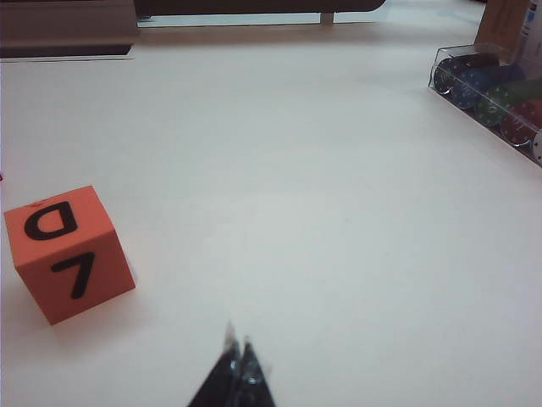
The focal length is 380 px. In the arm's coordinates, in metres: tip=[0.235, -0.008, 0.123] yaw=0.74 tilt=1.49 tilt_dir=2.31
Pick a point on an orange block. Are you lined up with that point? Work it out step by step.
Orange block: pixel (70, 251)
Where the gripper would land if lowered vertically: below the picture
Error right in the picture ≈ -0.104 m
Error up in the picture ≈ 0.094 m
Picture right, in the arm's axes = (cos(yaw), sin(yaw)) = (cos(0.74), sin(0.74)) = (0.738, 0.674)
Picture up, in the arm's axes = (-sin(yaw), cos(yaw)) = (-0.674, 0.738)
Move = error right × picture right + error up × picture up = -0.104 × (0.738, 0.674) + 0.094 × (-0.674, 0.738) = (-0.140, -0.001) m
Target = tip + move = (0.235, -0.008) + (-0.140, -0.001) = (0.095, -0.009) m
Distance to move = √((-0.140)² + (-0.001)²) = 0.140 m
Lined up (within 0.02 m)? 0.140 ≥ 0.02, so no
